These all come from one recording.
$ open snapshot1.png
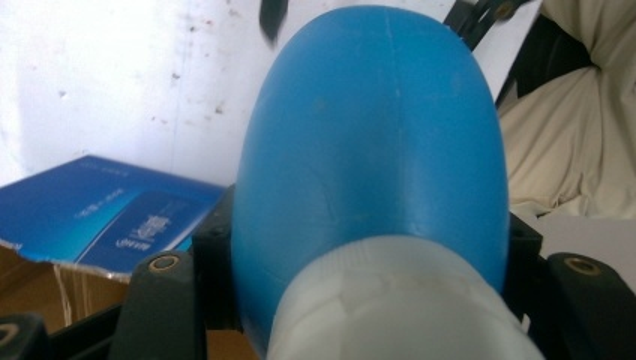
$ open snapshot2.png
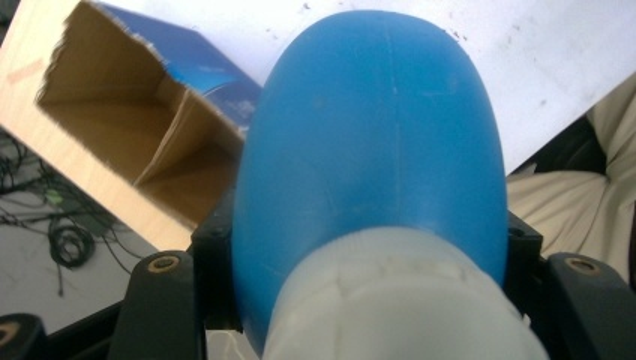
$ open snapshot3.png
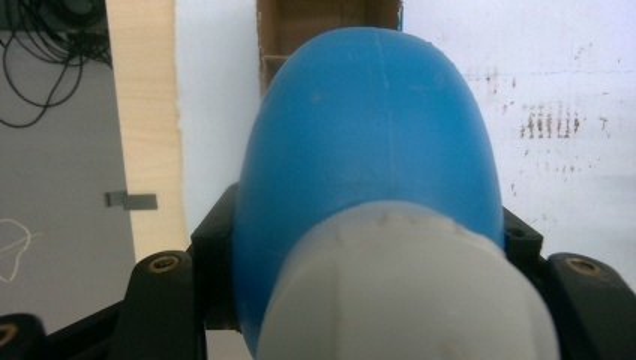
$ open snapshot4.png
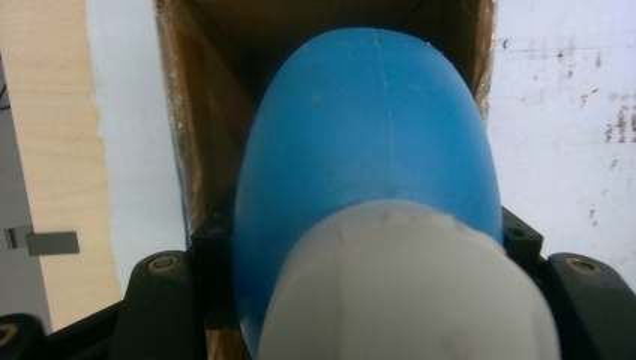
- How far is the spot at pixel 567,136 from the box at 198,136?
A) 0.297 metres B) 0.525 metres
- A
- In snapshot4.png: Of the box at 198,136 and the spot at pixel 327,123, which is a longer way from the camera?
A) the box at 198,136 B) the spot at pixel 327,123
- A
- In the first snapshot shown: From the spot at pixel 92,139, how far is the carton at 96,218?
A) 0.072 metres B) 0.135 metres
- B
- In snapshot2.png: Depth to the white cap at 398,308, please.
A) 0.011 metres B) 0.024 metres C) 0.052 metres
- C
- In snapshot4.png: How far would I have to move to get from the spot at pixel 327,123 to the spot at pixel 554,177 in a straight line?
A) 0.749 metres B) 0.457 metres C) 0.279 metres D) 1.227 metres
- C
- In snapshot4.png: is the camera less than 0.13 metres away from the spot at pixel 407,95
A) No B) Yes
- B
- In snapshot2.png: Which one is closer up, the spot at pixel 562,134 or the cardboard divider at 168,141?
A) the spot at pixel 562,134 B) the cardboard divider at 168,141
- B
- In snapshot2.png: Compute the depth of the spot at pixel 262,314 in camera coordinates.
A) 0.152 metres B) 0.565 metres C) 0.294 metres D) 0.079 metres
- D
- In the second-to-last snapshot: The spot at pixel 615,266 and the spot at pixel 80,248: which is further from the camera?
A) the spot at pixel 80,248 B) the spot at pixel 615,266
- A
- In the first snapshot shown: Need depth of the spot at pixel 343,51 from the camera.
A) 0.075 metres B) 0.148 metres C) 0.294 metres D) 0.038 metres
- A
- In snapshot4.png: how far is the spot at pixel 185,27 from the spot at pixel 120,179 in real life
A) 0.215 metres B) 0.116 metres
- A
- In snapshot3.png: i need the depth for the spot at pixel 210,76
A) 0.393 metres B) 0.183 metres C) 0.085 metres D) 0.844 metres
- A
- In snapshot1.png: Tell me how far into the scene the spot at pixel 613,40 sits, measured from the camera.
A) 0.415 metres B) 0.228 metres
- A
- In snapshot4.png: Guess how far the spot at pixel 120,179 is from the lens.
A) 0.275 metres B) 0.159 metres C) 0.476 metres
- A
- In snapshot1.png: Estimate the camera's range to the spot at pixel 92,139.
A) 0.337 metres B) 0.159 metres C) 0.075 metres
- A
